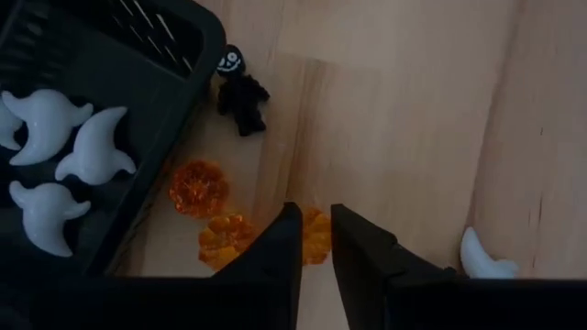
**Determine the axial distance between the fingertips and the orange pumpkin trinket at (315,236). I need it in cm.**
0.7cm

